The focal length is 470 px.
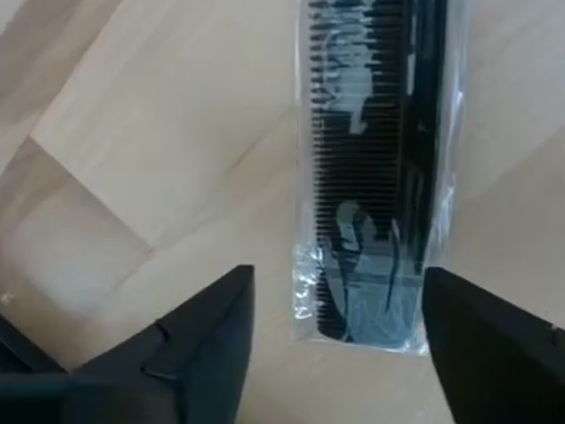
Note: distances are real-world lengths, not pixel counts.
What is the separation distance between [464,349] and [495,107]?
0.054 m

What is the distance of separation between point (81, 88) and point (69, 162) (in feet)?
0.067

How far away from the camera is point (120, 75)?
0.115 m

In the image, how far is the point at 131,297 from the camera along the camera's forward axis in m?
0.137

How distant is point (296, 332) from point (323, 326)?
13 mm

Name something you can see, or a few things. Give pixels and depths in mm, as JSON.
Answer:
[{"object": "packeted black comb", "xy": [376, 143], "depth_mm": 100}]

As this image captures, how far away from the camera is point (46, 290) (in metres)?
0.141

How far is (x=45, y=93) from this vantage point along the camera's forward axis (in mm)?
120

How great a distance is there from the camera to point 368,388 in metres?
0.133

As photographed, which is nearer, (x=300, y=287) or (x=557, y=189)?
(x=557, y=189)

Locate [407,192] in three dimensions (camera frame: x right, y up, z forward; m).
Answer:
(0.028, 0.004, 0.103)

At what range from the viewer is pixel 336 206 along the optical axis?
0.107 meters

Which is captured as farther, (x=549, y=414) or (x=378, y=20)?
(x=378, y=20)

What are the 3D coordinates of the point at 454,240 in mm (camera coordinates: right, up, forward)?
(43, -7, 114)

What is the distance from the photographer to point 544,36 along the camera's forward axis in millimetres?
96

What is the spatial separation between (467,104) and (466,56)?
0.010 metres

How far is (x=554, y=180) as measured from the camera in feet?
0.346

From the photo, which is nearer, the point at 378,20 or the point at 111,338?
the point at 378,20
